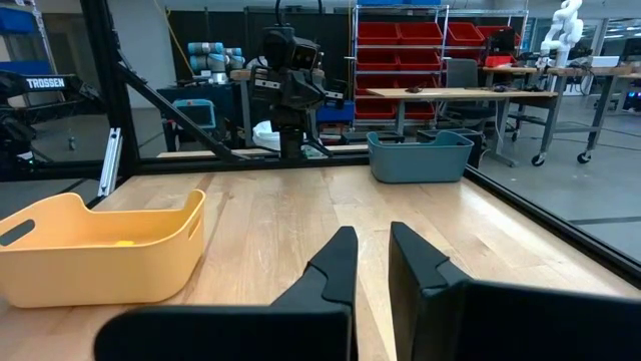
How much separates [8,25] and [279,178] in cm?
431.9

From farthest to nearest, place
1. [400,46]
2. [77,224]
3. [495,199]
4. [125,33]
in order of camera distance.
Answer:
[125,33]
[400,46]
[495,199]
[77,224]

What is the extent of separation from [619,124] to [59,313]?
699.0 centimetres

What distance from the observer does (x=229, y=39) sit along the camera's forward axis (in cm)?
384.7

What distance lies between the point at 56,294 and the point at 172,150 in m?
2.708

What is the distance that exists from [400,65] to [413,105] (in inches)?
26.29

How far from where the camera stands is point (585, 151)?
11.436 feet

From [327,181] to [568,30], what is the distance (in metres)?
3.508

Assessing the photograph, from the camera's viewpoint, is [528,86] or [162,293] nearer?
[162,293]

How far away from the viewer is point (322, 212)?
544 millimetres

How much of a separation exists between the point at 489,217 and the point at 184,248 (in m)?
0.452

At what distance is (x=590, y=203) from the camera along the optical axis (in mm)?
2500

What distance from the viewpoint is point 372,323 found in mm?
313

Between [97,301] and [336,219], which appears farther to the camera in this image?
[336,219]

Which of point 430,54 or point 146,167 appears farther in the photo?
point 430,54

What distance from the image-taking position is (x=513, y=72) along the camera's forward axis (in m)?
3.549

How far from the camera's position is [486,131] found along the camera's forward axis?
3.935 meters

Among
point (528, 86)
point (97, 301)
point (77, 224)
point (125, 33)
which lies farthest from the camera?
point (125, 33)

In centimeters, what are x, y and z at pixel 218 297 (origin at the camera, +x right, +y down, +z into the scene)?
(-11.2, 12.4, 34.8)

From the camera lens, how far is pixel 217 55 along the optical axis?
2633 mm

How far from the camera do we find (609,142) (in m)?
4.130

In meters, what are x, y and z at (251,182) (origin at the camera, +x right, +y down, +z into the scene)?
(-0.148, 0.000, 0.679)

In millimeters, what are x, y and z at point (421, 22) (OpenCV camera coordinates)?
(1209, -1954, 3947)
